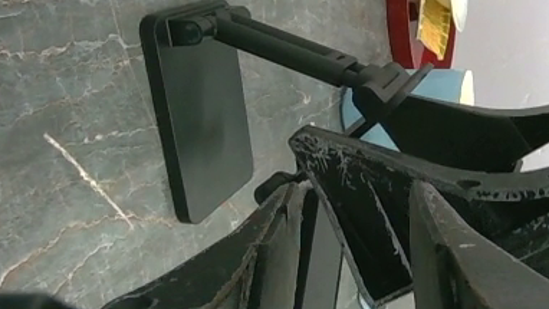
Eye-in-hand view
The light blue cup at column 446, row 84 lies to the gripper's right.
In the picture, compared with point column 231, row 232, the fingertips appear higher.
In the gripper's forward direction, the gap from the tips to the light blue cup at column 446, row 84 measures 25.2cm.
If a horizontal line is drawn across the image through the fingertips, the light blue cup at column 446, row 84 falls above it.
